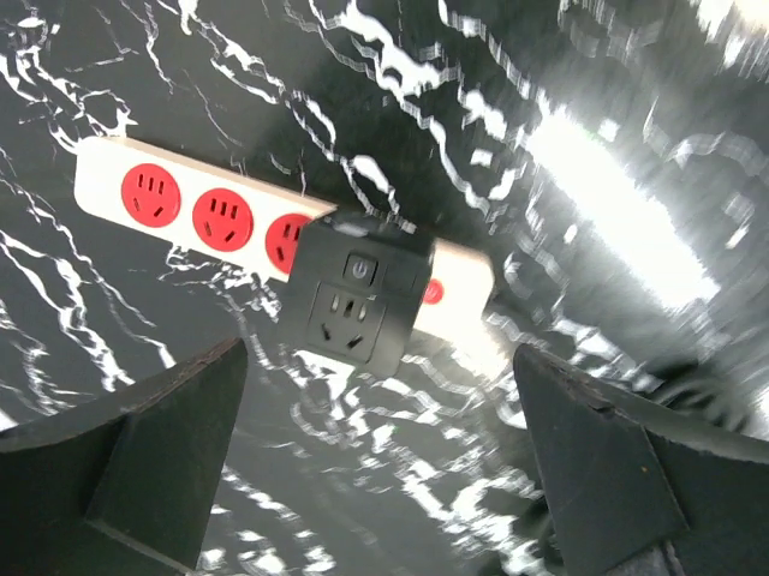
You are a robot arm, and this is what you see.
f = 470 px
A pointer held at the white power strip at (129, 179) should indicate the black cube-shaped plastic plug adapter at (362, 270). Which way in the image does it aim horizontally, left or right?
right
If objects were handed over in order from the top of the image to the bottom, which of the white power strip at (129, 179) or the black cube-shaped plastic plug adapter at (362, 270) would be handed over last?
the black cube-shaped plastic plug adapter
If this photo were rotated 90 degrees clockwise, would the black cube-shaped plastic plug adapter at (362, 270) be below or above the white power strip at (129, 179)?
below
